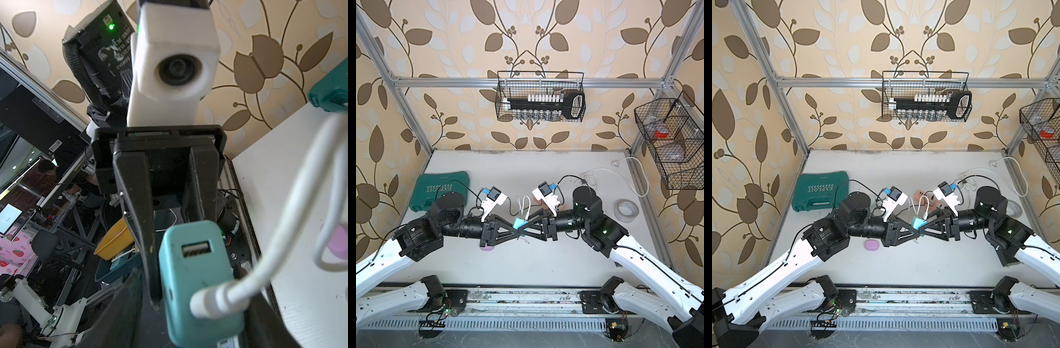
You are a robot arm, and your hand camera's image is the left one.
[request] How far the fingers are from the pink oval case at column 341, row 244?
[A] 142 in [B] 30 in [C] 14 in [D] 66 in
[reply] [C]
